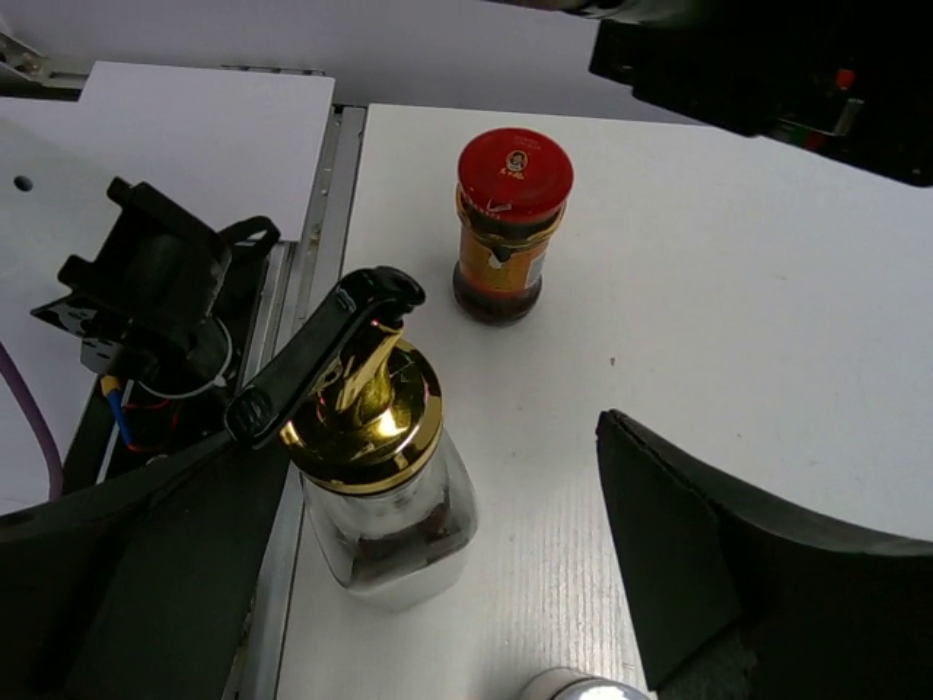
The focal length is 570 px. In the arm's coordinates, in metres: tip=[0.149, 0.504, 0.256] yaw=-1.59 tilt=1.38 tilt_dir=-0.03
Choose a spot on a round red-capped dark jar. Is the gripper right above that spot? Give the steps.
Round red-capped dark jar: at (513, 171)
Spot straight below the gripper: (431, 560)
Gap right in the image ≈ 0.037 m
Gap up in the image ≈ 0.187 m
Image right, in the arm's axes = (cos(yaw), sin(yaw)) = (cos(-1.59), sin(-1.59)) = (-0.019, -1.000)
Image up, in the arm's axes = (-sin(yaw), cos(yaw)) = (1.000, -0.019)
Move = gap right * image right + gap up * image up = 0.037 * (-0.019, -1.000) + 0.187 * (1.000, -0.019) = (0.186, -0.041) m
Target = tip + move = (0.149, 0.504) + (0.186, -0.041) = (0.335, 0.463) m
Distance to move = sqrt(0.186^2 + (-0.041)^2) = 0.190 m
Lined up (within 0.02 m)? 0.190 >= 0.02, so no
